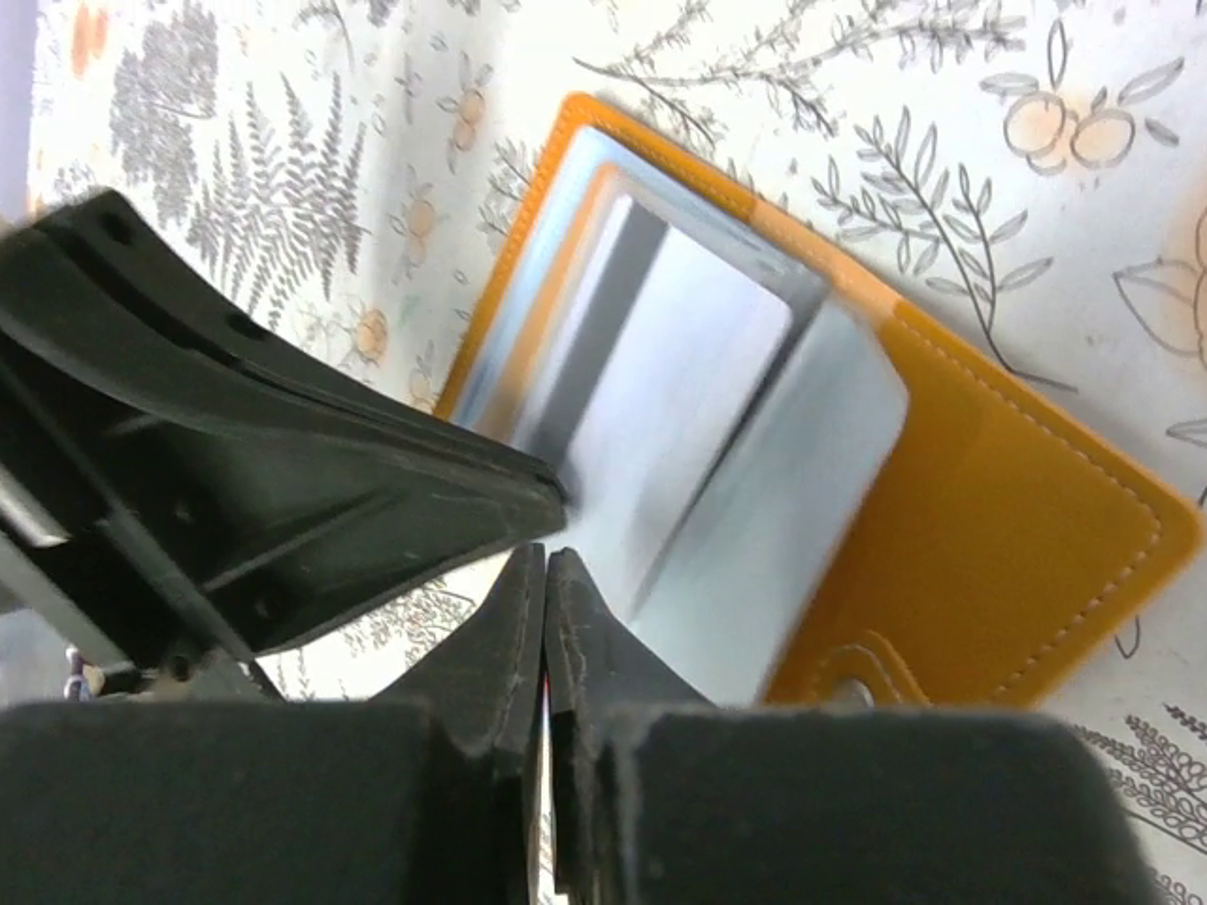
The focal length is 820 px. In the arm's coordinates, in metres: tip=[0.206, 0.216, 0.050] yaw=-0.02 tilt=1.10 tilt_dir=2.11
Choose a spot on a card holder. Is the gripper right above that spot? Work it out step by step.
Card holder: pixel (1019, 538)
Spot straight below the gripper: (659, 547)
Gap right in the picture ≈ 0.065 m
Gap up in the picture ≈ 0.006 m
Picture right, in the arm's axes = (cos(yaw), sin(yaw)) = (cos(-0.02), sin(-0.02)) = (1.000, -0.020)
Picture up, in the arm's axes = (-sin(yaw), cos(yaw)) = (0.020, 1.000)
Move = gap right · picture right + gap up · picture up = 0.065 · (1.000, -0.020) + 0.006 · (0.020, 1.000) = (0.065, 0.005) m
Goal = tip + move = (0.206, 0.216) + (0.065, 0.005) = (0.271, 0.221) m
Length of the move = √(0.065² + 0.005²) = 0.065 m
Lined up (within 0.02 m)? 0.065 ≥ 0.02, so no
